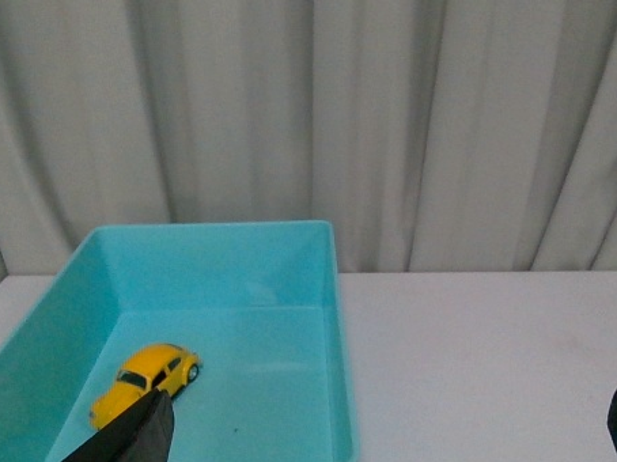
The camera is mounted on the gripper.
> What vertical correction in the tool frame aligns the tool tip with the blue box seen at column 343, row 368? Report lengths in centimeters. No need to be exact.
down: 16 centimeters
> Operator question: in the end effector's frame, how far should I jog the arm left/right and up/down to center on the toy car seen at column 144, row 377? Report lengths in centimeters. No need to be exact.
left: 16 centimeters, then down: 21 centimeters
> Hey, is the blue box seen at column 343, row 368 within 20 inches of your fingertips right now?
yes
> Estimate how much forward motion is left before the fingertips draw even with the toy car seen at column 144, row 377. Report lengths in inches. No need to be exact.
10 inches
